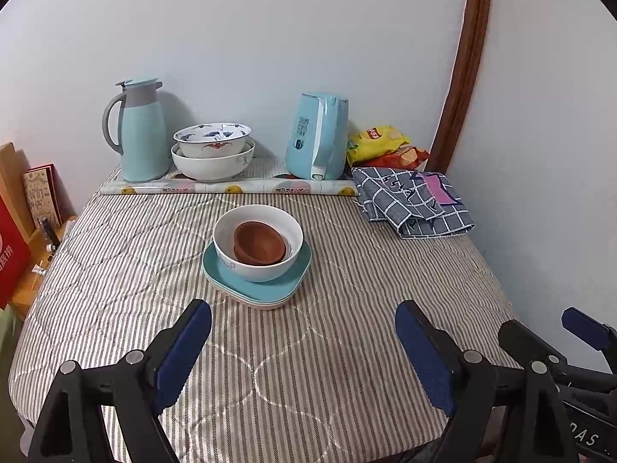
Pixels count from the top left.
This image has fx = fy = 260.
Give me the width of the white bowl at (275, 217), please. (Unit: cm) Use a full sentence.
The real width of the white bowl at (275, 217) is roughly 12.0 cm.
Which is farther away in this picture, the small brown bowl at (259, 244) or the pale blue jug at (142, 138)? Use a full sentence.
Between the small brown bowl at (259, 244) and the pale blue jug at (142, 138), the more distant from the lens is the pale blue jug.
